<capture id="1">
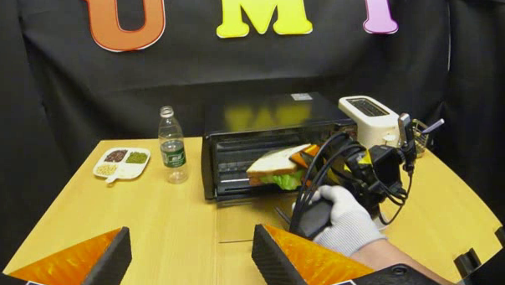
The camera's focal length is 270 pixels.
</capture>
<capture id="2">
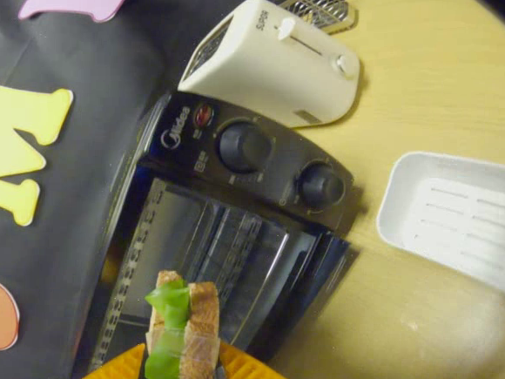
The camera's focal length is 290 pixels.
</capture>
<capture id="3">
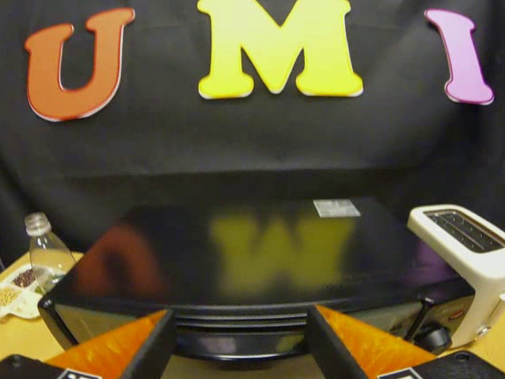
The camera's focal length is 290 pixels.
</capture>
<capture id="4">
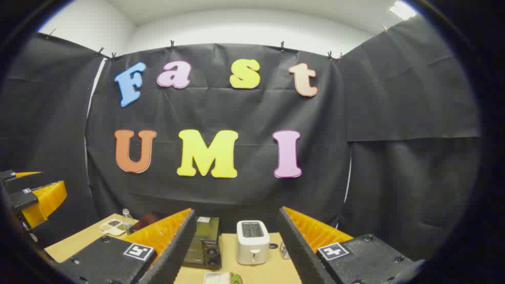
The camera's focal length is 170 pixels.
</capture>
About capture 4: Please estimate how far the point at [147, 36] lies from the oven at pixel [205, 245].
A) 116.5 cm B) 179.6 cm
B) 179.6 cm
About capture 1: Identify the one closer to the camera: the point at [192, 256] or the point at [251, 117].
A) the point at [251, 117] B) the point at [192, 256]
B) the point at [192, 256]
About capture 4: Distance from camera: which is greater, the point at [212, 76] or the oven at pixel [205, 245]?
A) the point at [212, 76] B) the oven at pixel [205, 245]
A) the point at [212, 76]
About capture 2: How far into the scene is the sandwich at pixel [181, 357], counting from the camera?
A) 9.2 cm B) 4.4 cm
A) 9.2 cm
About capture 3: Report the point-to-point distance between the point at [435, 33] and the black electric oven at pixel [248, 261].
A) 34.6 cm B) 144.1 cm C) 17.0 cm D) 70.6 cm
D) 70.6 cm
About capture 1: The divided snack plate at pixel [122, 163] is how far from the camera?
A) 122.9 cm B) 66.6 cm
B) 66.6 cm
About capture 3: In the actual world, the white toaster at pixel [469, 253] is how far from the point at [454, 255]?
1.9 cm
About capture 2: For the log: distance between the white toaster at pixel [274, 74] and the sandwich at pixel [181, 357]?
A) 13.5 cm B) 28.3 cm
B) 28.3 cm
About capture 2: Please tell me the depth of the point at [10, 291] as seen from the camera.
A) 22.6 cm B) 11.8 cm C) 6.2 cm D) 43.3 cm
D) 43.3 cm
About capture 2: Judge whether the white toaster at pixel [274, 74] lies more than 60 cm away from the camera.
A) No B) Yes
A) No
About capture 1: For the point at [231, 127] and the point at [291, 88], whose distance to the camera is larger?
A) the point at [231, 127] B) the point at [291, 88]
B) the point at [291, 88]
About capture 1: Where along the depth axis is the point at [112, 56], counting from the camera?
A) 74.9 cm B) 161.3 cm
A) 74.9 cm
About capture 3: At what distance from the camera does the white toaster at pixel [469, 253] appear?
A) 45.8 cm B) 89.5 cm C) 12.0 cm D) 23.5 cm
D) 23.5 cm
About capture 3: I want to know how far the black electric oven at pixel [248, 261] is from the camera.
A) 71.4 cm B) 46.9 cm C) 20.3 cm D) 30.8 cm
C) 20.3 cm
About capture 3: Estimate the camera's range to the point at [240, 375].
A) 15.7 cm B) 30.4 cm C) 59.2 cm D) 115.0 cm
A) 15.7 cm
